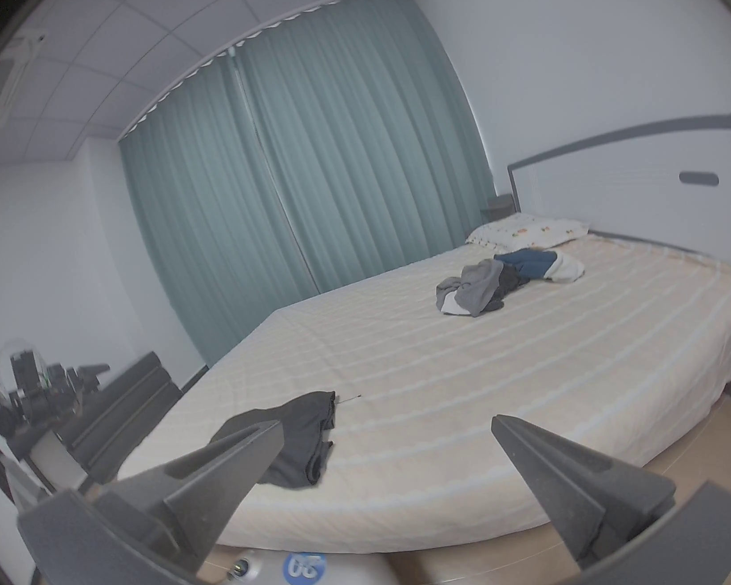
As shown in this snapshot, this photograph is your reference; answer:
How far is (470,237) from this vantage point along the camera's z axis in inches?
59.25

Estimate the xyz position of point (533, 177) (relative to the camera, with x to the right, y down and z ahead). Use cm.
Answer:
(103.0, -73.7, 114.6)

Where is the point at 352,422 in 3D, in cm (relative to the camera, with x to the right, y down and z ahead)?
(-2.8, 25.5, 41.3)

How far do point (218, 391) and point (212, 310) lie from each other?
5.528 ft

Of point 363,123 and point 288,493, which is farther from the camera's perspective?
point 363,123

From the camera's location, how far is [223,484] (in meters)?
0.049

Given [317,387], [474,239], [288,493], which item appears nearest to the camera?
[288,493]

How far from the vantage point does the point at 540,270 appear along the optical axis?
0.614 meters

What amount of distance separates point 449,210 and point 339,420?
1.786 m

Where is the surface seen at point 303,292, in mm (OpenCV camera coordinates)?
(-540, -2, 1997)

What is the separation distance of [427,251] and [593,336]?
1577 mm

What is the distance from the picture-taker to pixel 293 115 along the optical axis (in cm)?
157.1

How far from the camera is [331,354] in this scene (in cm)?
72.1

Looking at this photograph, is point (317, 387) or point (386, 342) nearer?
point (317, 387)

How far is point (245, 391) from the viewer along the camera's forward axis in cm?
67.3

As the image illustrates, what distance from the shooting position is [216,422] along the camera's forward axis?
0.546m

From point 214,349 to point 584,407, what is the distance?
2.855 metres

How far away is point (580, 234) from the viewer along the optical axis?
79.7 centimetres

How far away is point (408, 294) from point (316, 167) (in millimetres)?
1347

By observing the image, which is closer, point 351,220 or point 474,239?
point 474,239

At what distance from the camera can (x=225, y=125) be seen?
1.592m

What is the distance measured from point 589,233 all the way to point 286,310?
186.5cm

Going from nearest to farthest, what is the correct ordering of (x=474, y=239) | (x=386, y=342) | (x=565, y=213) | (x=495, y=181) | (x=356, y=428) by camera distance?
(x=356, y=428) → (x=386, y=342) → (x=565, y=213) → (x=474, y=239) → (x=495, y=181)
